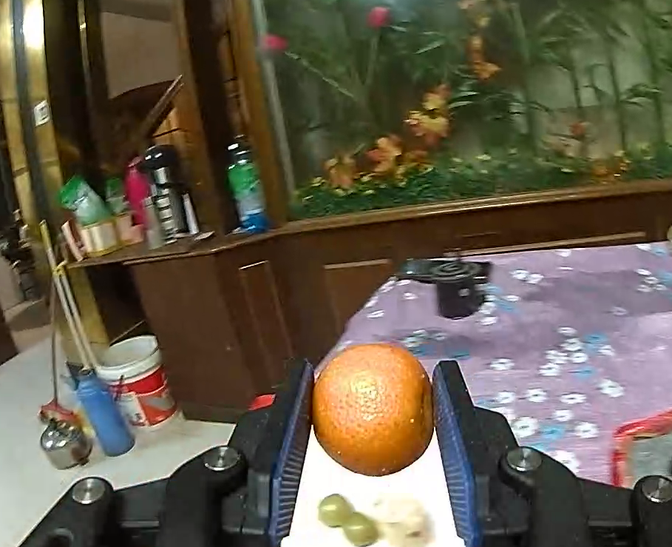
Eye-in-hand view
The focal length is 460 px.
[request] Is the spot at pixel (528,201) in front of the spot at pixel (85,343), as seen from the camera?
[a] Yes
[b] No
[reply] [a] Yes
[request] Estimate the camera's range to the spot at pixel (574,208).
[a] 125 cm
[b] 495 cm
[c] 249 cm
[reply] [a] 125 cm
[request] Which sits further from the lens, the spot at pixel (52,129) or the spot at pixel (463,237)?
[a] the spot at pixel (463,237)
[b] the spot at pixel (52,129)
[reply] [b] the spot at pixel (52,129)
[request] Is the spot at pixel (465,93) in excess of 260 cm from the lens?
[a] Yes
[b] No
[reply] [b] No
